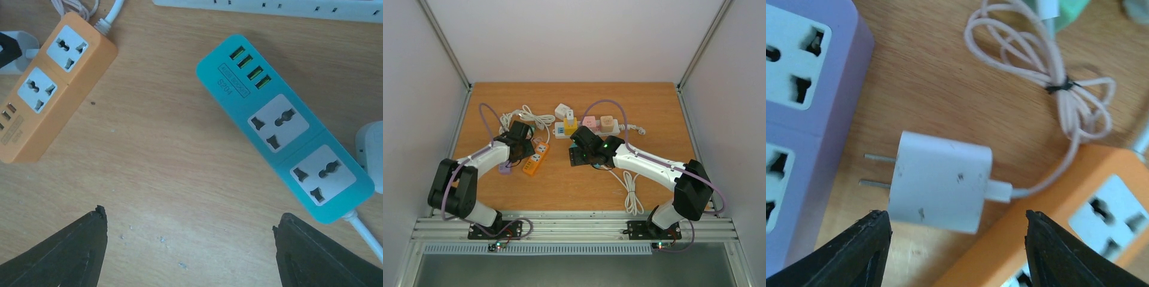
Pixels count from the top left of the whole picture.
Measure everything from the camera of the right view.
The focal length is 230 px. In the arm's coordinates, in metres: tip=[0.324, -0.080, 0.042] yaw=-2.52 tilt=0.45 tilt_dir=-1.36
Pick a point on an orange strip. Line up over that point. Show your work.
Orange strip: at (1077, 227)
Where the gripper would land: (953, 216)
Offset right in the picture: about 0.058 m
Offset up in the picture: about -0.006 m
Picture right, in the arm's axes = (cos(yaw), sin(yaw)) = (cos(-2.52), sin(-2.52)) = (-0.813, -0.582)
Picture up, in the arm's axes = (-sin(yaw), cos(yaw)) = (0.582, -0.813)
Move = offset right * picture right + offset up * picture up = 0.058 * (-0.813, -0.582) + (-0.006) * (0.582, -0.813) = (-0.051, -0.029) m
Target = tip + move = (0.324, -0.080) + (-0.051, -0.029) = (0.273, -0.109) m
Distance to move = sqrt((-0.051)^2 + (-0.029)^2) = 0.059 m
Already lined up (within 0.02 m)? 0.059 >= 0.02, so no
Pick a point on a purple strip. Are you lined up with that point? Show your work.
Purple strip: at (801, 120)
Where the gripper would land: (953, 216)
Offset right in the picture: about -0.060 m
Offset up in the picture: about 0.042 m
Picture right, in the arm's axes = (cos(yaw), sin(yaw)) = (cos(-2.52), sin(-2.52)) = (-0.813, -0.582)
Picture up, in the arm's axes = (-sin(yaw), cos(yaw)) = (0.582, -0.813)
Move = offset right * picture right + offset up * picture up = -0.060 * (-0.813, -0.582) + 0.042 * (0.582, -0.813) = (0.073, 0.001) m
Target = tip + move = (0.324, -0.080) + (0.073, 0.001) = (0.397, -0.079) m
Distance to move = sqrt(0.073^2 + 0.001^2) = 0.073 m
Lined up (within 0.02 m)? 0.073 >= 0.02, so no
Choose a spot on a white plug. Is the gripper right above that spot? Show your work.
White plug: at (942, 190)
Where the gripper would land: (953, 216)
Offset right in the picture: about -0.005 m
Offset up in the picture: about 0.012 m
Picture right, in the arm's axes = (cos(yaw), sin(yaw)) = (cos(-2.52), sin(-2.52)) = (-0.813, -0.582)
Picture up, in the arm's axes = (-sin(yaw), cos(yaw)) = (0.582, -0.813)
Move = offset right * picture right + offset up * picture up = -0.005 * (-0.813, -0.582) + 0.012 * (0.582, -0.813) = (0.011, -0.007) m
Target = tip + move = (0.324, -0.080) + (0.011, -0.007) = (0.335, -0.087) m
Distance to move = sqrt(0.011^2 + (-0.007)^2) = 0.013 m
Lined up (within 0.02 m)? 0.013 < 0.02, so yes
